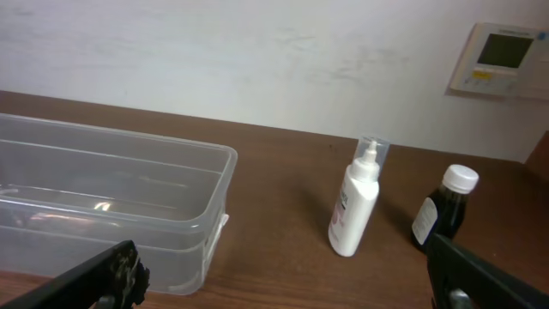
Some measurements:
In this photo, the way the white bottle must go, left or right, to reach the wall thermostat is right.
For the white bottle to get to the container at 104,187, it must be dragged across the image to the left.
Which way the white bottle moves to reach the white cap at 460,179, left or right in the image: right.
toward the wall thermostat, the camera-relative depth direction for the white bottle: farther
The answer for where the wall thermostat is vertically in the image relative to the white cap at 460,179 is up.
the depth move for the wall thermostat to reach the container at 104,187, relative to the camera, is closer
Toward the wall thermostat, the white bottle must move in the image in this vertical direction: up.
